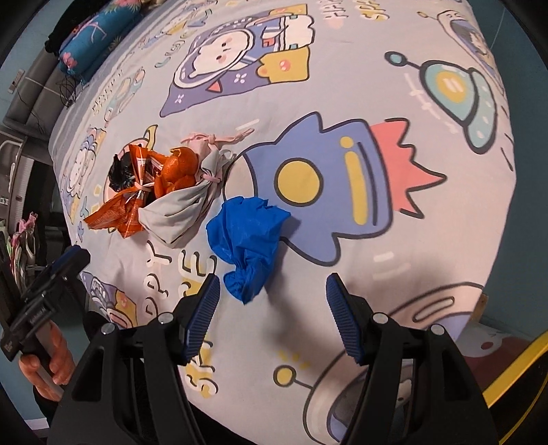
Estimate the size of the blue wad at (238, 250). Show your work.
True size ≈ 8.7 cm
Endpoints: (226, 289), (255, 196)
Size in pixels = sqrt((255 - 226)^2 + (289 - 196)^2) = 97 px
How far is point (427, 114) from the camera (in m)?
0.152
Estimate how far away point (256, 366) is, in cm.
17.1
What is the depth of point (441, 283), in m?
0.133
